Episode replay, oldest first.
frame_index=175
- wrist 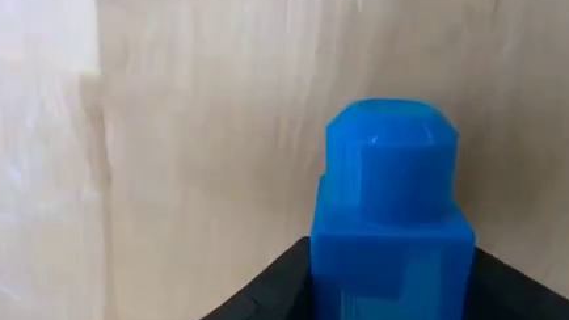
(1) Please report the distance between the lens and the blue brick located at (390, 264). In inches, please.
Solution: about 3.1 in
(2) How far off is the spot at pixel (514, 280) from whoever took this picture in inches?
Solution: about 2.9 in
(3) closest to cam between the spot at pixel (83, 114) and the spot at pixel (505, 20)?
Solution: the spot at pixel (505, 20)
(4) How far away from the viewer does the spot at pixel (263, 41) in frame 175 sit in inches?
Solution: about 4.3 in
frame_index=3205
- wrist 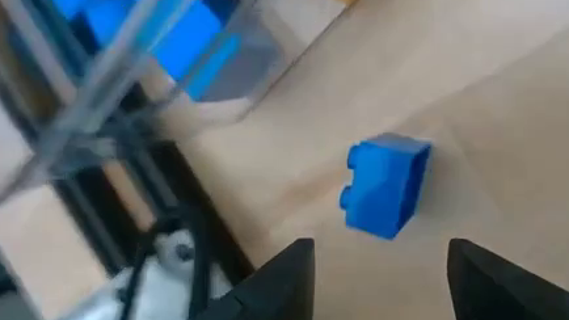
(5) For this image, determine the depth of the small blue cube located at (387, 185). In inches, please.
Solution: about 5.7 in
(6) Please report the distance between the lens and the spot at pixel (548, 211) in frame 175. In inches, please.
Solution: about 4.2 in
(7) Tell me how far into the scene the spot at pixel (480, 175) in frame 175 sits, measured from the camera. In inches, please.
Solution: about 4.2 in
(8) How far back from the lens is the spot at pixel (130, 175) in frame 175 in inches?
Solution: about 5.0 in
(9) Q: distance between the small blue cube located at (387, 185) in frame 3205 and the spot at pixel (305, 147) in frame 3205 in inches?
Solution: about 2.2 in
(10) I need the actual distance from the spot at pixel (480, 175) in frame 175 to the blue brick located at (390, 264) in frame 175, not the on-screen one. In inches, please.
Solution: about 1.8 in
